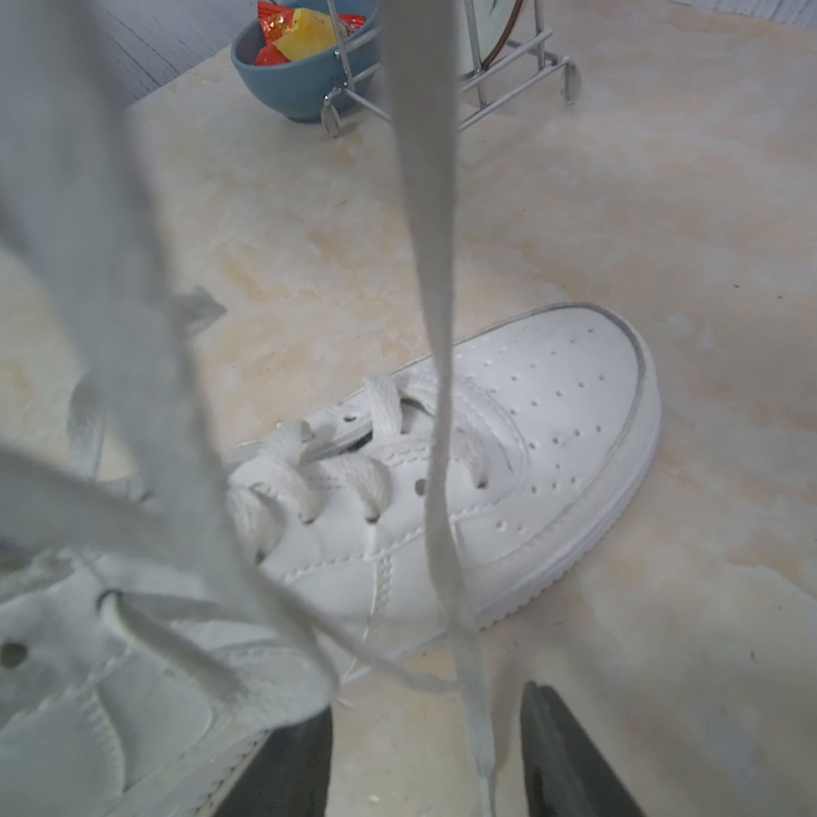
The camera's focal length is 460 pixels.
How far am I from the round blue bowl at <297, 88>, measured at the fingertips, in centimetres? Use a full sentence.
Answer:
Distance from the claw tips to the round blue bowl at <297, 88> is estimated at 36.5 cm.
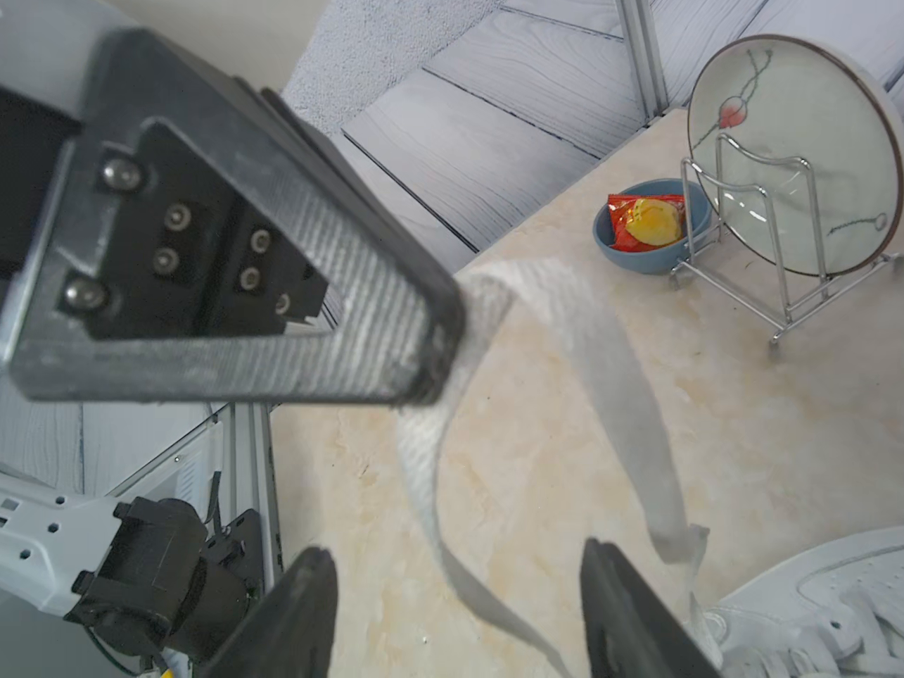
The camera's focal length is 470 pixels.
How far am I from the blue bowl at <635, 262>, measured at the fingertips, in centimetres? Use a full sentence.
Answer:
Distance from the claw tips to the blue bowl at <635, 262> is estimated at 42.2 cm.
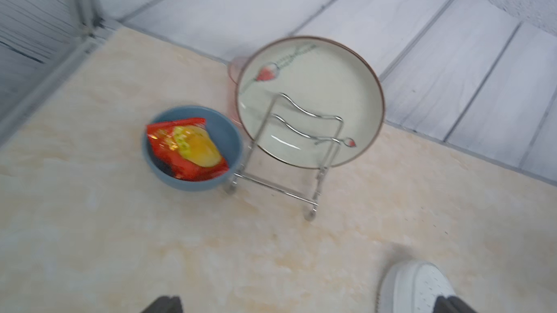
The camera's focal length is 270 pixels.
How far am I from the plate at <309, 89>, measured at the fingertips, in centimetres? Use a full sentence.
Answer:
Distance from the claw tips to the plate at <309, 89> is estimated at 22.9 cm.
